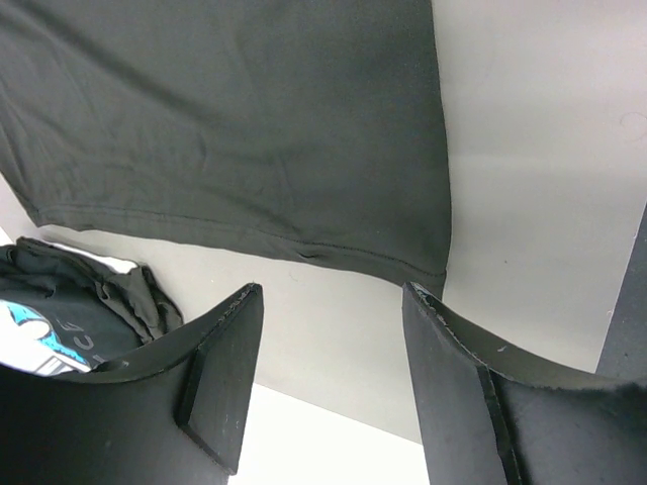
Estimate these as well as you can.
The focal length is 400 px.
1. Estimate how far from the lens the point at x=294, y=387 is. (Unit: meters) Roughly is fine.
0.41 m
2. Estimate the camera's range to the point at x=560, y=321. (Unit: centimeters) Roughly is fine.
21 cm
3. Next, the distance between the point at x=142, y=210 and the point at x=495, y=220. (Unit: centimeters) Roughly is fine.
29 cm
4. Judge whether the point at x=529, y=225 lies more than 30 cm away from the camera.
No
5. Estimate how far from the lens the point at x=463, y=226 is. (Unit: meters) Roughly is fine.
0.21 m
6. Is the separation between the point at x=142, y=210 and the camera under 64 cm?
Yes
